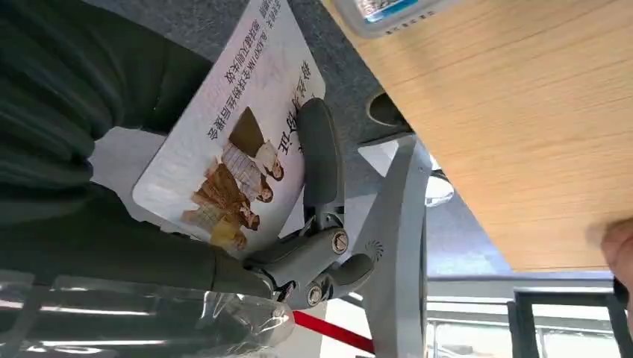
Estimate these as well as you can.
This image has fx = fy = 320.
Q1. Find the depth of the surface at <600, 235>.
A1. I'd say 33.5 centimetres.

